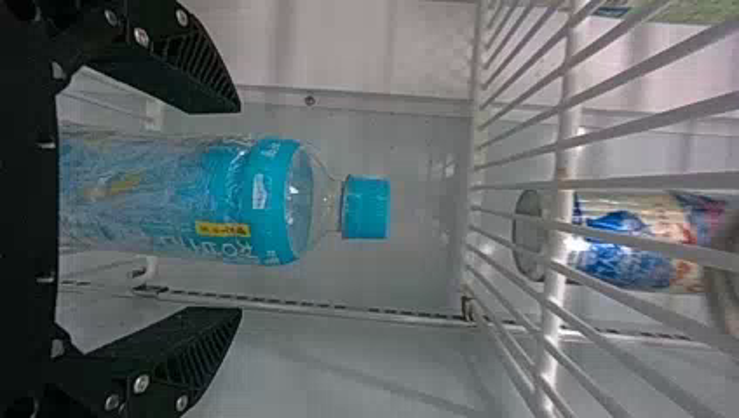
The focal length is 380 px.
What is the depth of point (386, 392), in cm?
19.9
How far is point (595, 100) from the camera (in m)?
0.326
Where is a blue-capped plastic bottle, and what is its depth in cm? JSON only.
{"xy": [229, 199], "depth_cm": 16.2}
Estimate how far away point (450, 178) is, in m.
0.341
